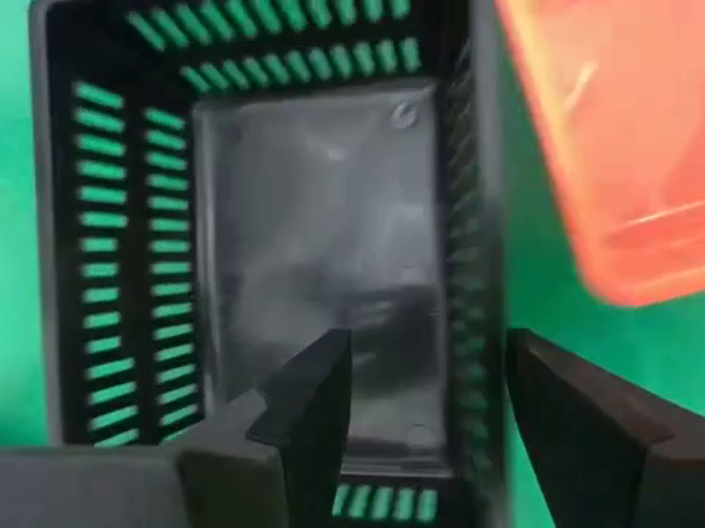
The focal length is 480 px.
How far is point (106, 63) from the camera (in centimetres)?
13.6

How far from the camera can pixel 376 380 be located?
0.529 feet

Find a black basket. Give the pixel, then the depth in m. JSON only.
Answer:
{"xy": [303, 220], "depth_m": 0.165}

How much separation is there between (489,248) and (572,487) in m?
0.046

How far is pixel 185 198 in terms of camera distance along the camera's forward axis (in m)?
0.165

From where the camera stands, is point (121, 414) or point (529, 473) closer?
point (121, 414)

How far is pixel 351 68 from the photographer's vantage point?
0.499 feet

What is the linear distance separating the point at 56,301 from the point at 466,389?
104 millimetres

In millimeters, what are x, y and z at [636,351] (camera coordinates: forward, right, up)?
(145, 90, -28)

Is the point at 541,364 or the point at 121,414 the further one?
the point at 121,414

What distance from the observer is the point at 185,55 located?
14.7 cm

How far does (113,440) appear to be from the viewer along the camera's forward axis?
0.421 feet

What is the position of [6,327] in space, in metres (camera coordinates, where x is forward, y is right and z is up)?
(0.186, -0.131, -0.024)

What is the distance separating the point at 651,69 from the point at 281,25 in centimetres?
11.3

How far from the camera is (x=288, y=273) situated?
0.166 meters

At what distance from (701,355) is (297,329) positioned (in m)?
0.130

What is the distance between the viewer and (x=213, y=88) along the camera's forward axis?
165 mm

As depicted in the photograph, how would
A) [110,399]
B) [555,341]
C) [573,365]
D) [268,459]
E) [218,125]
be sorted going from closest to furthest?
[268,459], [573,365], [110,399], [555,341], [218,125]
